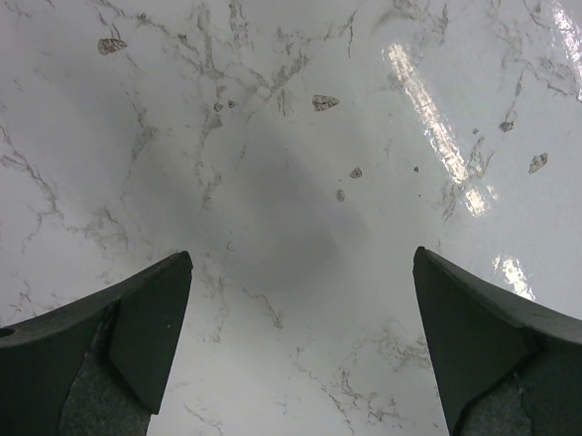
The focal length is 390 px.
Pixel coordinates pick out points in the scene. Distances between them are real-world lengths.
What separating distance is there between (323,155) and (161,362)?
0.10 metres

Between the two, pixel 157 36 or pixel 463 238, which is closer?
pixel 157 36

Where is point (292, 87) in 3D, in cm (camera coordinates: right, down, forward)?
(0.1, -5.3, 15.8)

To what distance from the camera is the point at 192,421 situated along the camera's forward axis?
209 mm

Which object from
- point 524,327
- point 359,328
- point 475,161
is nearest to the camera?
point 524,327

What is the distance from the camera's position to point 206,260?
0.18m

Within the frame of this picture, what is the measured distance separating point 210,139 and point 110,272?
77mm

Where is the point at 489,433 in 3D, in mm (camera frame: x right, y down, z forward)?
(46, 50, 89)

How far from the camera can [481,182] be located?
0.578 ft

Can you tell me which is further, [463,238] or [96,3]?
[463,238]

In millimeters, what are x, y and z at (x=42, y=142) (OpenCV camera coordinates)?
(-101, -31, 159)

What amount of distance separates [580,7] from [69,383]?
0.22 metres

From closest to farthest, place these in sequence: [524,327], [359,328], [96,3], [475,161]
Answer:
[524,327], [96,3], [475,161], [359,328]

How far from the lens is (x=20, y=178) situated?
16.3 cm

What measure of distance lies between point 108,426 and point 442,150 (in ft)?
0.51

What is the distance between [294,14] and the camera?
0.15m

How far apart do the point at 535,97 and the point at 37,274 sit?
235 mm

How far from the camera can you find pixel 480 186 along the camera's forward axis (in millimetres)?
177

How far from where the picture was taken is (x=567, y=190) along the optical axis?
0.18m

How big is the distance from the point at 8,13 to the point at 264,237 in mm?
129

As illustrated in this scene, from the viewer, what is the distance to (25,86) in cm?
15.2

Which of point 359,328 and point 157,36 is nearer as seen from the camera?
point 157,36

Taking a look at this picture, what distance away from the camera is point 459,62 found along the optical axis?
15.8 cm
